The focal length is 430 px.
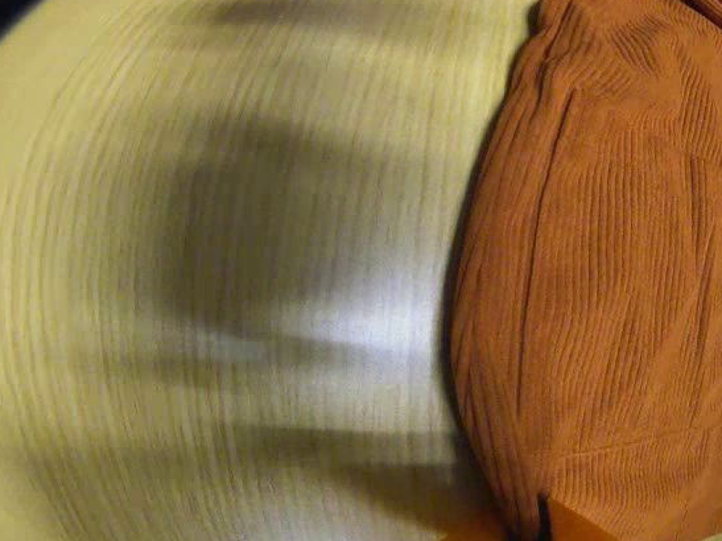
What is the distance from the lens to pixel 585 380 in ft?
0.405

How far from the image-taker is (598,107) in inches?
5.10

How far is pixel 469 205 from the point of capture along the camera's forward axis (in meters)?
0.128

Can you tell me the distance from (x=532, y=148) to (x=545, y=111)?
0.018 metres

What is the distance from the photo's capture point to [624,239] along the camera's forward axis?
0.129 meters

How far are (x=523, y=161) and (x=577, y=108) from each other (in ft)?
0.115

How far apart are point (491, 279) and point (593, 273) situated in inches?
1.51

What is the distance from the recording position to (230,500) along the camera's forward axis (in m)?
0.112

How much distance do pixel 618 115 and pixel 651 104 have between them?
26 millimetres

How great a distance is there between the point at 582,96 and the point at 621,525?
205mm

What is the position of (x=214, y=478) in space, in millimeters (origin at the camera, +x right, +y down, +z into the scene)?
(-52, 66, 112)

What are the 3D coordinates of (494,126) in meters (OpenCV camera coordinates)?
(0.040, -0.056, 0.130)

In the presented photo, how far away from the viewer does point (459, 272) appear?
4.90 inches

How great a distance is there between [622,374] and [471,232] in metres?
0.082

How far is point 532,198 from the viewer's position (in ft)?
0.408

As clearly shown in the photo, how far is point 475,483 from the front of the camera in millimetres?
125

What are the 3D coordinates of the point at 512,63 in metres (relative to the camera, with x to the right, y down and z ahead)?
(0.045, -0.088, 0.132)

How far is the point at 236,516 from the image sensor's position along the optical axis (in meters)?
0.112
